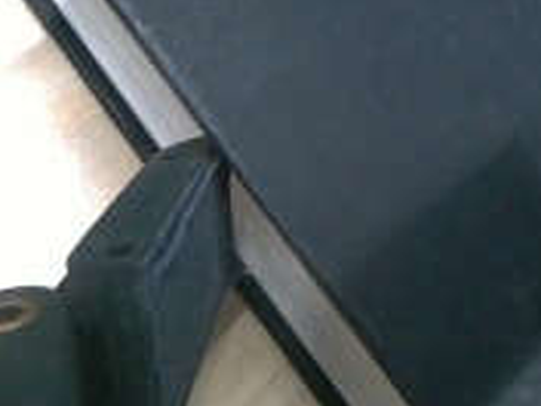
How far from the camera would you say the book at (441,1) is? -> ~101 mm.
i need the depth for pixel (210,41) -> ~89 mm.
Is pixel (115,189) more in the foreground than pixel (514,149)? Write 1 for yes and 0 for no. -> 0
Camera distance of pixel (272,90)? -> ~89 mm.
How far does pixel (345,106) lie from the point of view of this shot? -> ~91 mm.
Work out how far pixel (348,235) is from the camera's viewpoint. -> ~86 mm.
